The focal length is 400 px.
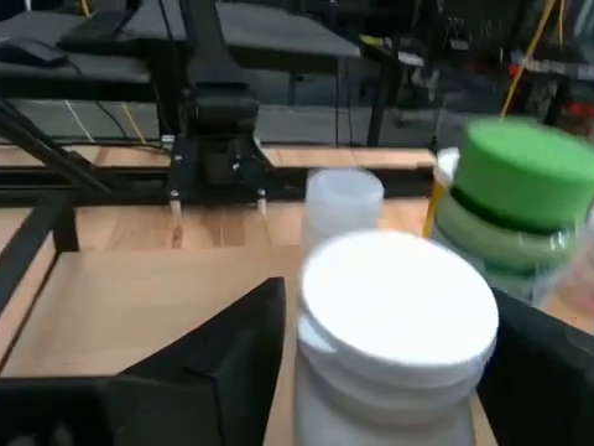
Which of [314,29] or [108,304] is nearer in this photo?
[108,304]

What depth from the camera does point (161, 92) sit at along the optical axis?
79.9 cm

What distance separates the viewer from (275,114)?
3348mm

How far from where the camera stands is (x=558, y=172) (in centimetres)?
10.6

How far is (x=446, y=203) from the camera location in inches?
5.24

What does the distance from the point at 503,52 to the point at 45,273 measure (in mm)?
2431

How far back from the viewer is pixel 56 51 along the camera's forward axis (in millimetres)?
767

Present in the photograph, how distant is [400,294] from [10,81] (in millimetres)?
865

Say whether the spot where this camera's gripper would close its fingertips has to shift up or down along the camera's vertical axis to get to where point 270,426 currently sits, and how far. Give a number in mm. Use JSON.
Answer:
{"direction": "down", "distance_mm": 51}

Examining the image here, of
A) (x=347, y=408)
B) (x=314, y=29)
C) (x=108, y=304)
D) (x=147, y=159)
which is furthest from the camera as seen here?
(x=314, y=29)

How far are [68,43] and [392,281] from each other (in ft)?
3.169

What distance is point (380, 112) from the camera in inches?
101.16

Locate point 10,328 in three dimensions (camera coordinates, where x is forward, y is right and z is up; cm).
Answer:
(14.8, -9.9, -3.7)

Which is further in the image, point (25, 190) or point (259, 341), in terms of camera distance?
point (25, 190)

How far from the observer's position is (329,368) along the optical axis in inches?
2.74

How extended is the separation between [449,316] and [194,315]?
131 millimetres

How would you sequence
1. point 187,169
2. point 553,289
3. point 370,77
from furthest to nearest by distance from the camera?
point 370,77
point 187,169
point 553,289

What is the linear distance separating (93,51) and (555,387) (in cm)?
99.7

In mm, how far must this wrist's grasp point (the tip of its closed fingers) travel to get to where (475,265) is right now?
41

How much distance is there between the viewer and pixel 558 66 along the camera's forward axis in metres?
2.189

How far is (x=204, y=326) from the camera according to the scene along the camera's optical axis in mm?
76

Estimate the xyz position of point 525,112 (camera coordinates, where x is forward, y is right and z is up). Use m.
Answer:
(3.734, 2.250, 1.094)

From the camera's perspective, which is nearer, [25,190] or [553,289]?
[553,289]

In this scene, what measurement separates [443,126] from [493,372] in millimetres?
3709

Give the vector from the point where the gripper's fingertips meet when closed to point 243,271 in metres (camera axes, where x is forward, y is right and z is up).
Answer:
(0.096, -0.048, -0.006)

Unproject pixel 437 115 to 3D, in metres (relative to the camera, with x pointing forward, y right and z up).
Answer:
(3.460, 1.252, 0.953)

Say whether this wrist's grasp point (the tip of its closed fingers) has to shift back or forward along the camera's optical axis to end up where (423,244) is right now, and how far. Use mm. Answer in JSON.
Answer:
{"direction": "back", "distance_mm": 20}
